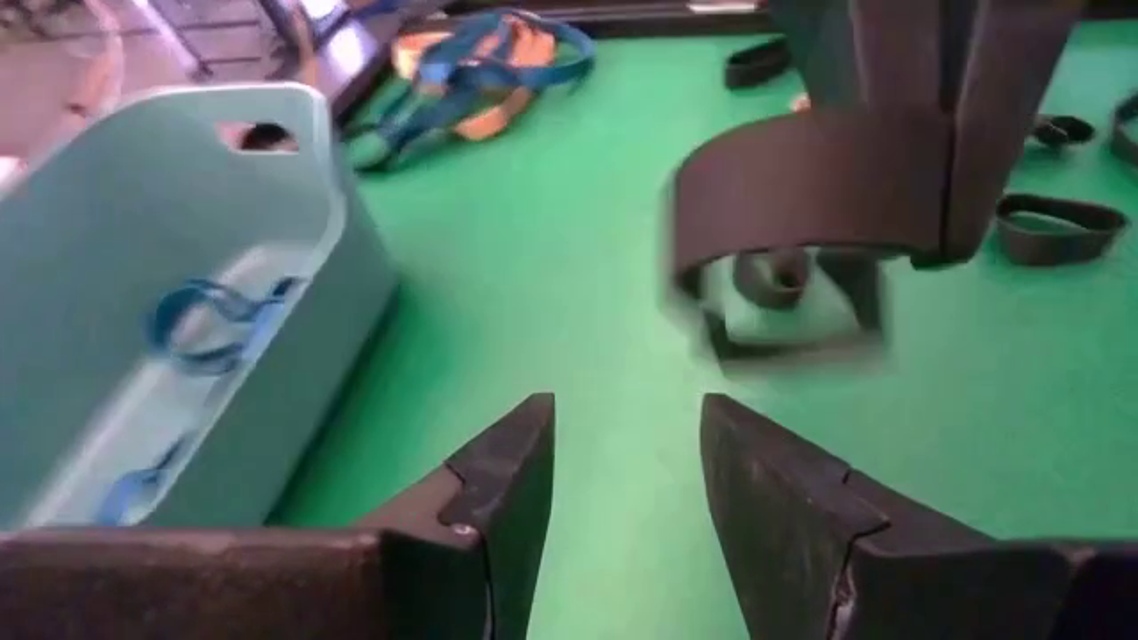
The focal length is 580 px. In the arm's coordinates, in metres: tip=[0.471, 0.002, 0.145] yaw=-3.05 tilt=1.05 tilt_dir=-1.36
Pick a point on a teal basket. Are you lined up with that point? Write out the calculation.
Teal basket: at (152, 207)
Where the gripper would land, going straight down: (683, 610)
Offset right in the picture: about -0.304 m
Offset up in the picture: about 0.236 m
Picture right, in the arm's axes = (cos(yaw), sin(yaw)) = (cos(-3.05), sin(-3.05)) = (-0.996, -0.091)
Picture up, in the arm's axes = (-sin(yaw), cos(yaw)) = (0.091, -0.996)
Move = offset right * picture right + offset up * picture up = -0.304 * (-0.996, -0.091) + 0.236 * (0.091, -0.996) = (0.324, -0.207) m
New position = tip + move = (0.471, 0.002) + (0.324, -0.207) = (0.795, -0.205) m
Distance to move = sqrt(0.324^2 + (-0.207)^2) = 0.384 m
Lined up (within 0.02 m)? 0.384 >= 0.02, so no
